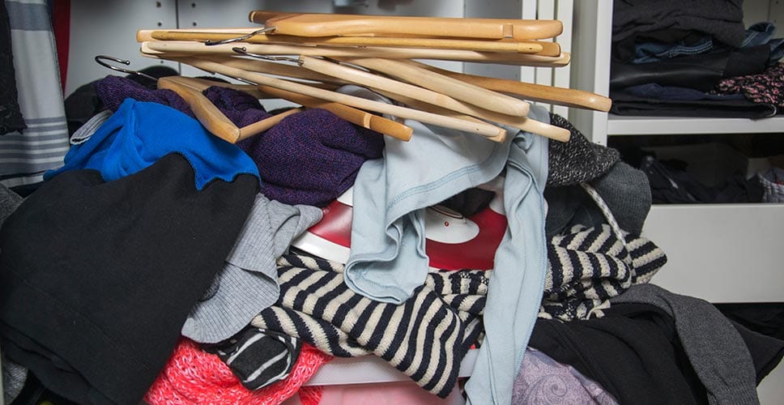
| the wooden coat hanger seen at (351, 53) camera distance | 107.4 centimetres |
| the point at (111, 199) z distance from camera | 99.8 centimetres |
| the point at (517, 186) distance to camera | 113.6 centimetres |
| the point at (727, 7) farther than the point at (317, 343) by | 46.5 centimetres |
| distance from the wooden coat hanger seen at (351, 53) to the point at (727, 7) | 66.9 centimetres |
